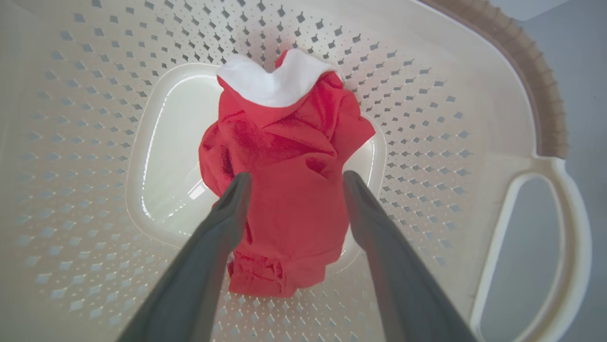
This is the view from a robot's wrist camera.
Input: how far the red clothes at [284, 143] from the surface at [160, 264]
Output: 0.155 meters or so.
Input: Range to the red clothes at [284, 143]?
Output: It's 0.188 meters away.
Input: Which of the surface at [270, 249] and the basket at [474, 118] is the camera farther from?
Output: The surface at [270, 249] is further.
Input: What's the camera depth reading for the surface at [535, 161]?
Output: Roughly 0.122 meters from the viewpoint.
Input: Depth reading at the surface at [442, 193]?
Output: Around 0.181 meters.
Input: Range to the surface at [160, 264]?
Output: 0.206 meters or so.
